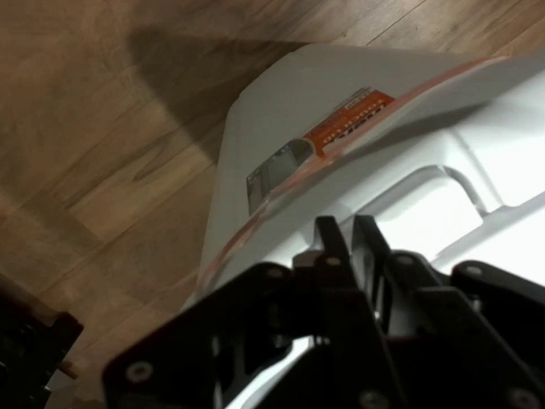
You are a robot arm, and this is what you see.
**quick check: the small panel at (430,219) or the surface at (7,259) closer to cam?**
The small panel at (430,219)

**closer one? the surface at (394,299) / the surface at (435,45)**
The surface at (394,299)

**What is the depth value of the surface at (205,199)? Answer in metres.**
0.760m

**How long would a straight line from the surface at (425,147) to the small panel at (430,219) be? Answer in metres.**
0.029m

**What's the depth to the surface at (489,145)? Answer in metres.**
0.165m

**Which sits further from the lens, the surface at (425,147) or the surface at (374,263)?**
The surface at (425,147)

**How far off is the surface at (435,45) from the surface at (394,299)? Answer in metres.**
0.669m

**Measure the straight-line distance from the surface at (489,145) to the surface at (205,199). Answer in metres.**
0.630m

